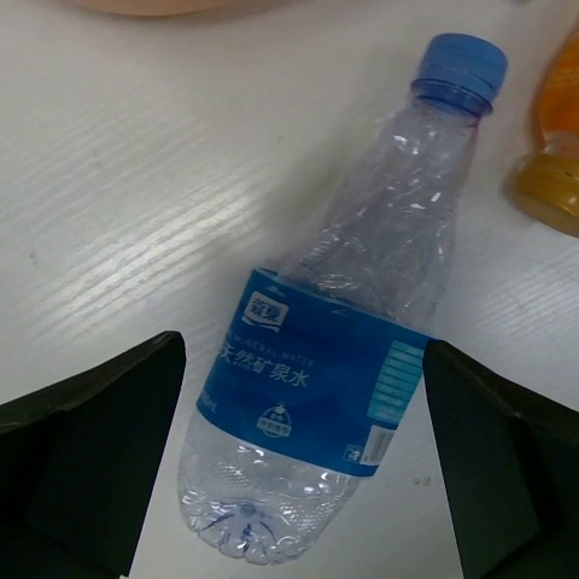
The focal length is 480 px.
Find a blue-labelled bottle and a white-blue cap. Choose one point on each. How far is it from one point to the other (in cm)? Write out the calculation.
Blue-labelled bottle: pixel (316, 373), depth ≈ 18.3 cm
White-blue cap: pixel (461, 60), depth ≈ 17.0 cm
Gap across the image ≈ 12.7 cm
Depth gap = 18.3 − 17.0 = 1.3 cm
Distance = √(gap across the image² + depth gap²) = √(12.7² + 1.3²) = 12.8 cm
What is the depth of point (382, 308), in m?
0.187
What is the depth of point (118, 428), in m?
0.103
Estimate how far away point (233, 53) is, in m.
0.195
